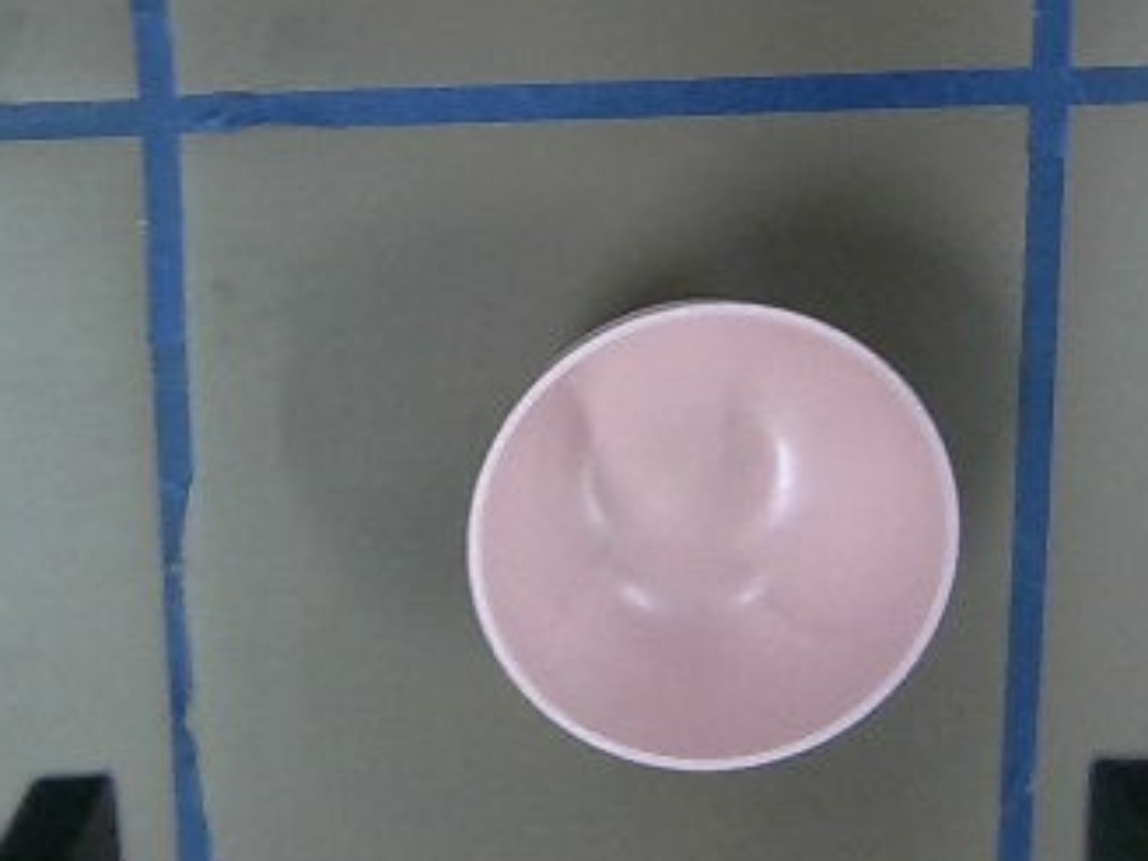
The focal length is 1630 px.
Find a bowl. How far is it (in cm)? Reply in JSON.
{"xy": [712, 526], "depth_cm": 44.6}
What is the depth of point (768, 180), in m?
0.433
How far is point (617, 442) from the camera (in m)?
0.442
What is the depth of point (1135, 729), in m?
0.461
